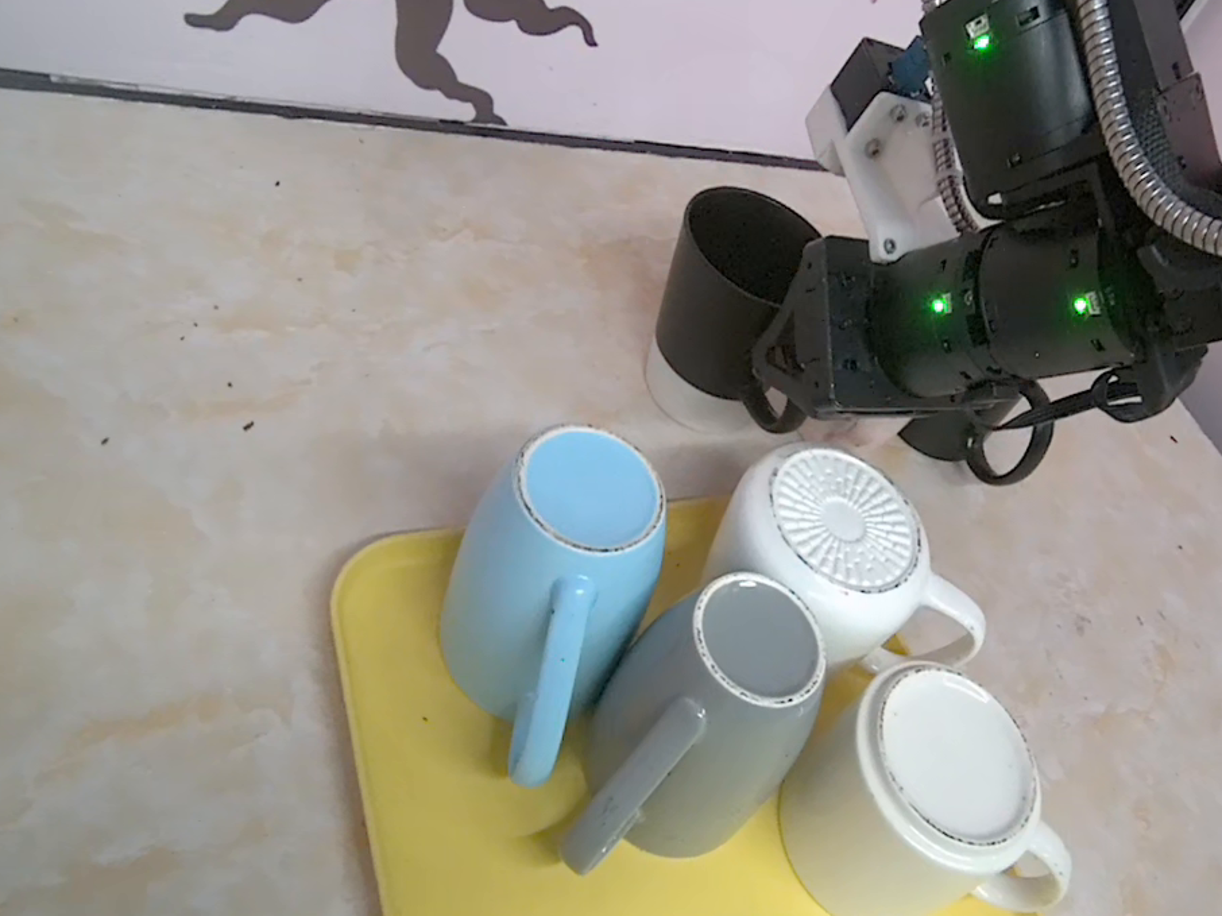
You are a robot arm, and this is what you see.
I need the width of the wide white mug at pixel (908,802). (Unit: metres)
Best guess: 0.107 m.

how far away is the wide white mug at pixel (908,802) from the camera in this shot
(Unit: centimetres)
It's 33.6 cm away.

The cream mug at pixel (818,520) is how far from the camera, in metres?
I'd say 0.391 m.

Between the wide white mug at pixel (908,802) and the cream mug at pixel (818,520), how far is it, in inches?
Looks like 4.6 in.

